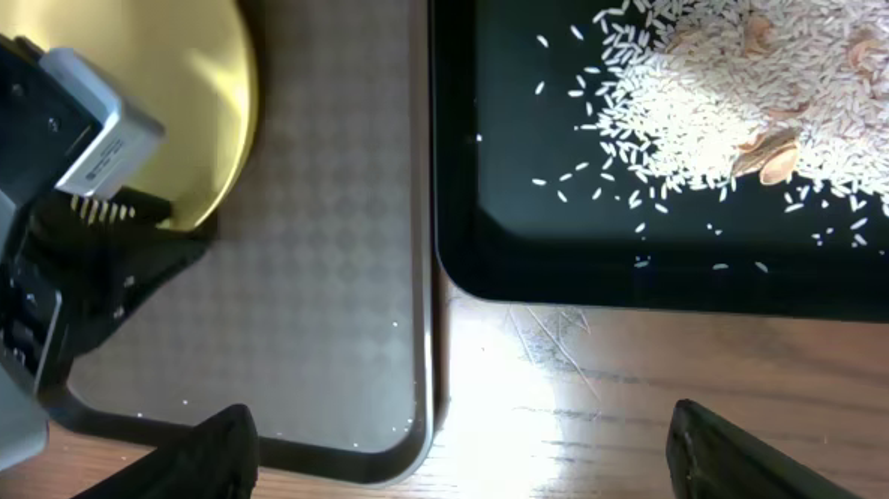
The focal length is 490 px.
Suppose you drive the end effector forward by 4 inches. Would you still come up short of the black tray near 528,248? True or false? true
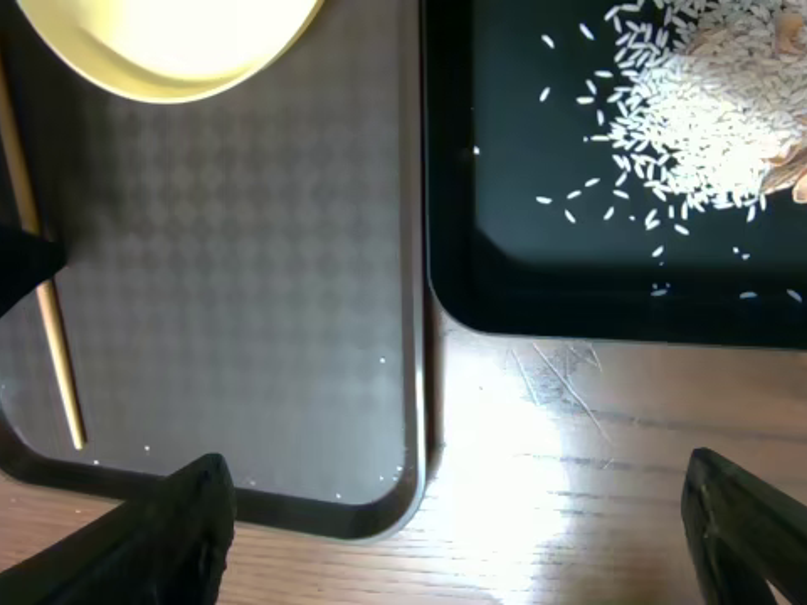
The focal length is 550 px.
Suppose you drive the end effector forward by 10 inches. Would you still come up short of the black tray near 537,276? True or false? false
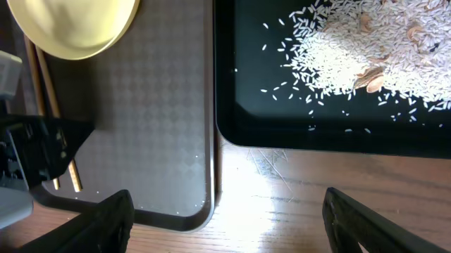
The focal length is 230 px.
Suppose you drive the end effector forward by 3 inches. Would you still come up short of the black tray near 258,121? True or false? true
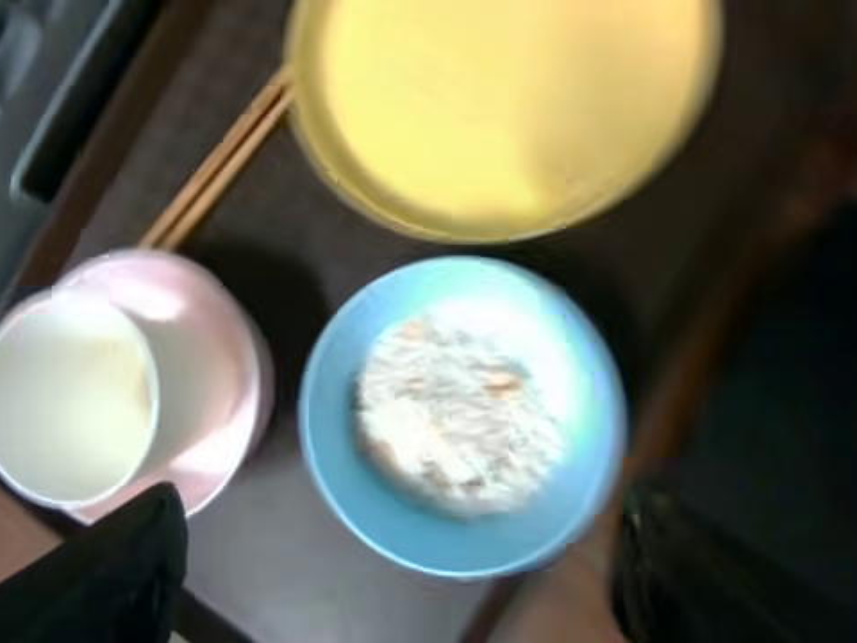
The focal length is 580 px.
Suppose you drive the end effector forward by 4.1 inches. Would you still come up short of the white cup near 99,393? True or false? true
